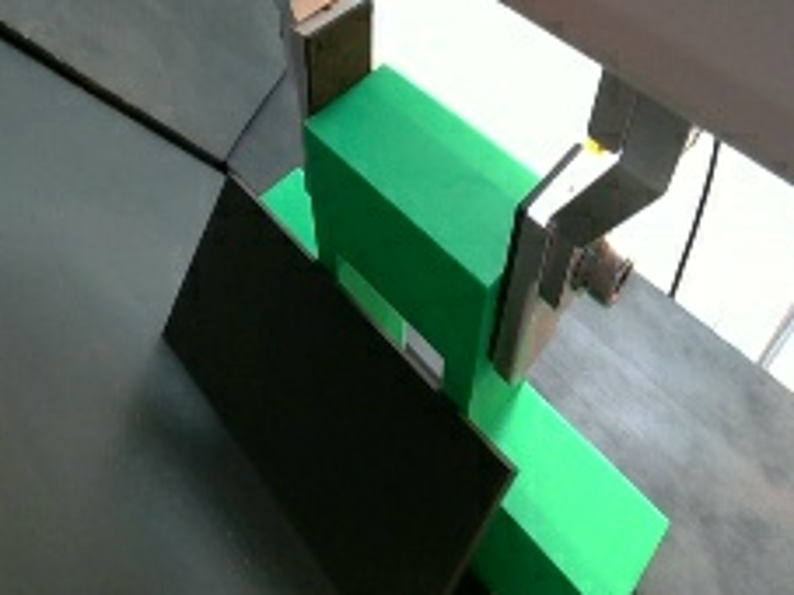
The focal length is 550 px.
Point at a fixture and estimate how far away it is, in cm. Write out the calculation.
Position in the image: (313, 435)
Edge pixels: (191, 266), (458, 577)
Apparent size = sqrt((458 - 191)^2 + (577 - 266)^2) = 410 px
Real size ≈ 11.7 cm
Distance from the camera = focal length * real size / apparent size = 550 * 11.7 / 410 = 15.7 cm
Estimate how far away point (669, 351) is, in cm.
41.1
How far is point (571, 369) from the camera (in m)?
0.40
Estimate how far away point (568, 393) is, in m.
0.39
